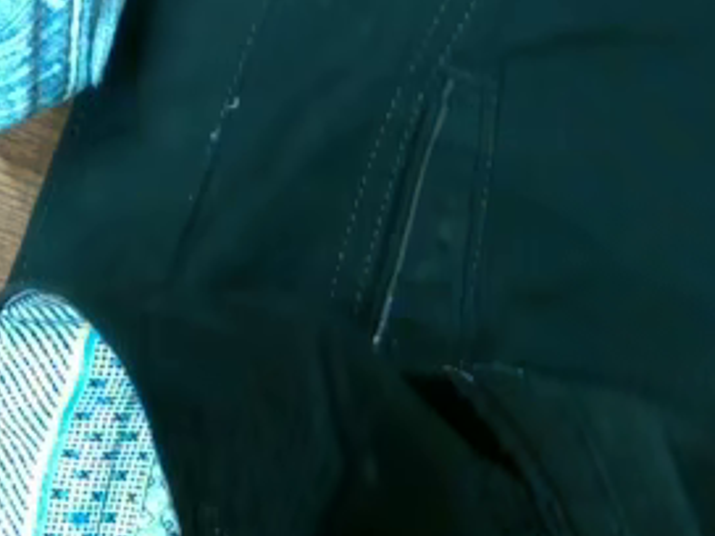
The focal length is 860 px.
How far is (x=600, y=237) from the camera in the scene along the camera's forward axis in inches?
9.67

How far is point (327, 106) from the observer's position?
0.213 metres

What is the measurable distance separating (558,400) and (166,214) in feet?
0.383

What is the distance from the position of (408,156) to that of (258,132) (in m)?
0.040

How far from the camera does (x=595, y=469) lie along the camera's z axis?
0.234 metres

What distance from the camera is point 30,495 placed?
157 mm

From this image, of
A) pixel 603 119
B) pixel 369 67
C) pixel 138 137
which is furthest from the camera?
pixel 603 119

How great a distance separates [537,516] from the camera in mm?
223

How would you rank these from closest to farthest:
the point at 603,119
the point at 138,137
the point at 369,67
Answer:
the point at 138,137, the point at 369,67, the point at 603,119

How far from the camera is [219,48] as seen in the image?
0.201 m

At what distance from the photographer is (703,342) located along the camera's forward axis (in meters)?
0.260

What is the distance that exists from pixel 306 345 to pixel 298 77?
0.211 ft

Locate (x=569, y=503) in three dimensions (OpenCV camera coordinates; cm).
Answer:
(5.4, 6.1, 22.7)

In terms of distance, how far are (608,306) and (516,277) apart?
3.0 cm

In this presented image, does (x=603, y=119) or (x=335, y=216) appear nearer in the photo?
(x=335, y=216)

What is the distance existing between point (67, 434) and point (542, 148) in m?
0.145

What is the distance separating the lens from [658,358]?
25.5 cm

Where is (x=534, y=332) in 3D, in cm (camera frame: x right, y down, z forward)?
(4.7, 1.8, 24.0)

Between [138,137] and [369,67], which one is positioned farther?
[369,67]

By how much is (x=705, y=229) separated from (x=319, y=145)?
0.382 feet

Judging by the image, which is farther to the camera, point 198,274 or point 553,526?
point 553,526

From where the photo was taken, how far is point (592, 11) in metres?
0.240

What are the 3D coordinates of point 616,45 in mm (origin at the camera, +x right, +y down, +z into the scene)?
(67, -58, 244)
